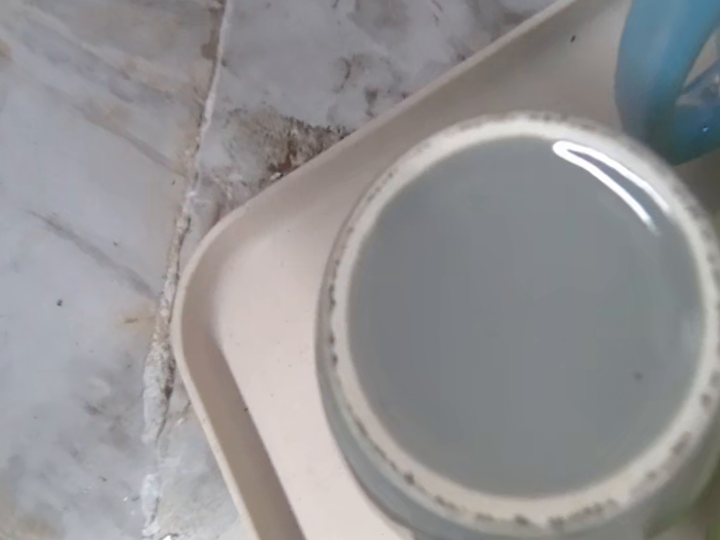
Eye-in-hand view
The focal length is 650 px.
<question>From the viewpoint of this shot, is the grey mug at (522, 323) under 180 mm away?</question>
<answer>Yes.</answer>
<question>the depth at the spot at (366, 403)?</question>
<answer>83 mm.</answer>
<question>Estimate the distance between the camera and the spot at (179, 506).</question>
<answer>198 mm.</answer>
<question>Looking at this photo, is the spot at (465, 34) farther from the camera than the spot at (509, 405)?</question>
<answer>Yes.</answer>
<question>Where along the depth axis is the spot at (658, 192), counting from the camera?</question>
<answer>82 mm.</answer>
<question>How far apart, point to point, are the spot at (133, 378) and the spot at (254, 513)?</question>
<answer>62 mm.</answer>
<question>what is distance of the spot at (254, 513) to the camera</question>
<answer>178 mm.</answer>
